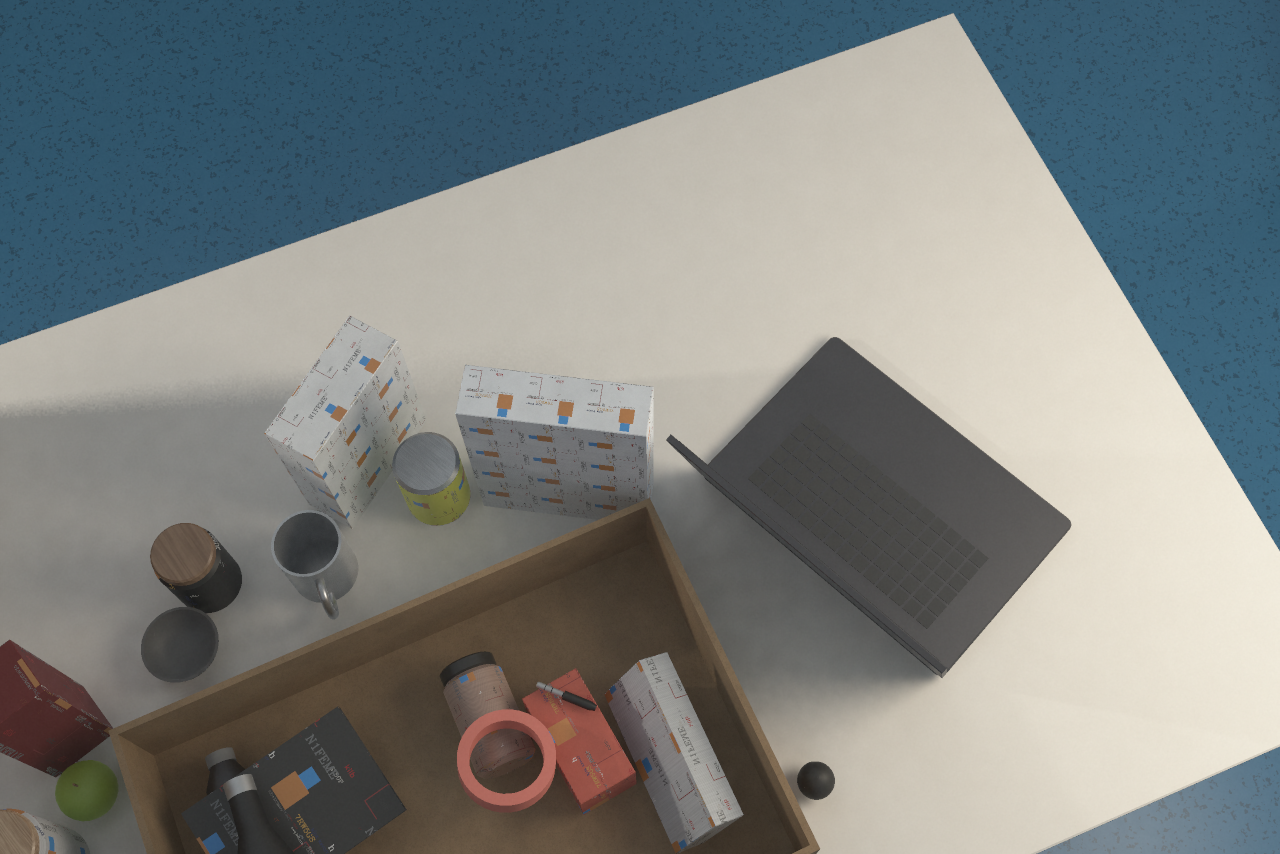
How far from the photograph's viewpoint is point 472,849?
1.55 metres

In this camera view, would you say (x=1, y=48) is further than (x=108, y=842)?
Yes

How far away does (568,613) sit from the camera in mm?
1652

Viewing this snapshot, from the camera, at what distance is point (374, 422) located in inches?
62.98

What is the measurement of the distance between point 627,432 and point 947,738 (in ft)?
1.65

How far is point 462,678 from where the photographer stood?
5.109 feet

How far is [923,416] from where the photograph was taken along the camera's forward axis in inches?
68.15

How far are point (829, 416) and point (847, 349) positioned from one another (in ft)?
0.30

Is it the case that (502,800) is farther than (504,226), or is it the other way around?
(504,226)

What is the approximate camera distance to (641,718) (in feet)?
5.07

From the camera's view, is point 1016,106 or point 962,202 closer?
point 962,202

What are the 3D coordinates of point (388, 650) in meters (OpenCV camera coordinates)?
(-0.277, 0.246, 1.626)

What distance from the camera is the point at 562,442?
1.49 metres

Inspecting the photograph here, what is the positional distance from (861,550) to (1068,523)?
23.9 cm

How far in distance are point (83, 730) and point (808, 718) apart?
0.77 meters

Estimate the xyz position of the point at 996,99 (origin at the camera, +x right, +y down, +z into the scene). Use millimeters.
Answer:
(463, -425, 1917)

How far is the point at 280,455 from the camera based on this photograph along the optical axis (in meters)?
1.56
